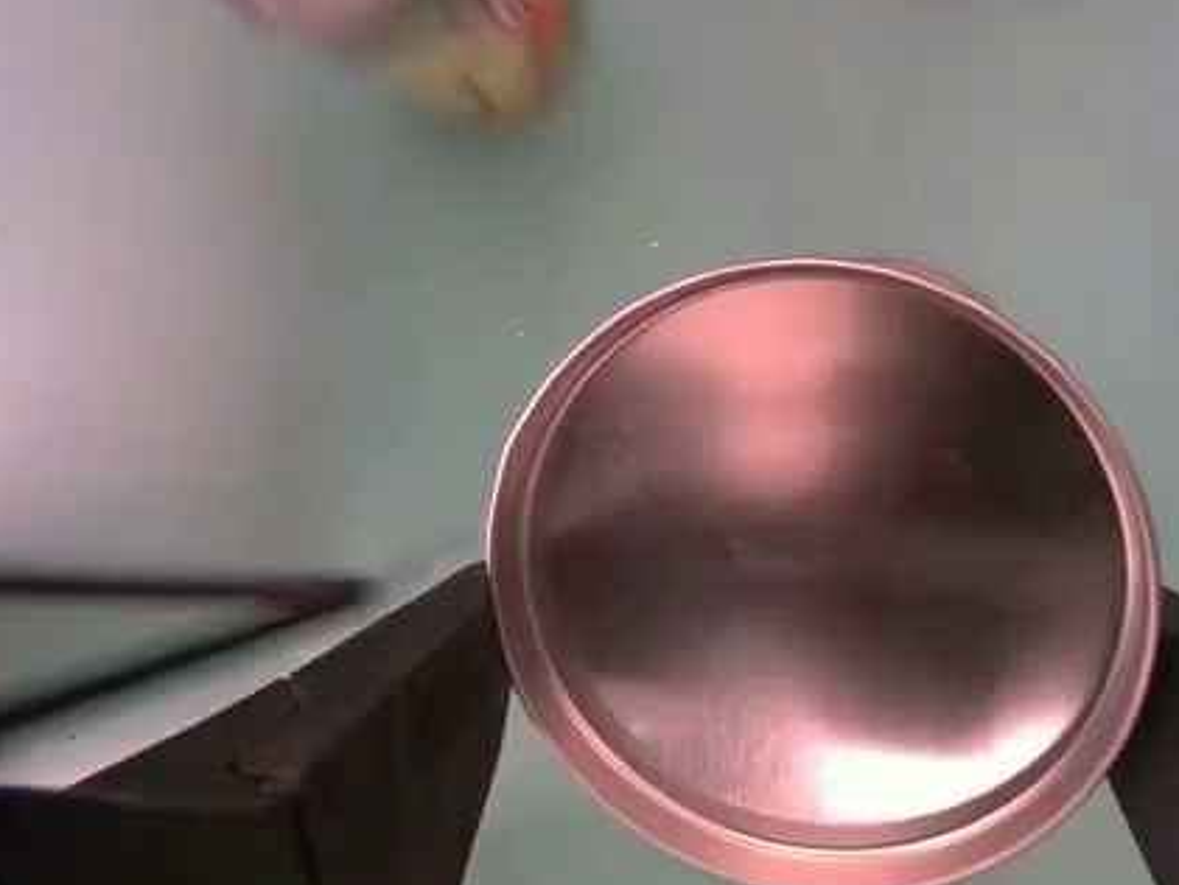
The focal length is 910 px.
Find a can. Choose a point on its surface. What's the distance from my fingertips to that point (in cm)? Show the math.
Where the fingertips would meet: pixel (795, 604), depth: about 11.0 cm
Can: pixel (443, 7), depth: about 21.1 cm
Ahead = object depth - fingertip depth = 21.1 - 11.0 = 10.1 cm
Right of the fingertips: about -7.2 cm
Down from the fingertips: about -12.1 cm
Distance = sqrt(ahead^2 + right^2 + down^2) = sqrt(10.1^2 + (-7.2)^2 + (-12.1)^2) = 17.3 cm
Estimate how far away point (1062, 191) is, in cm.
23.8
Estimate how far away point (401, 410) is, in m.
0.302
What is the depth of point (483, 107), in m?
0.260
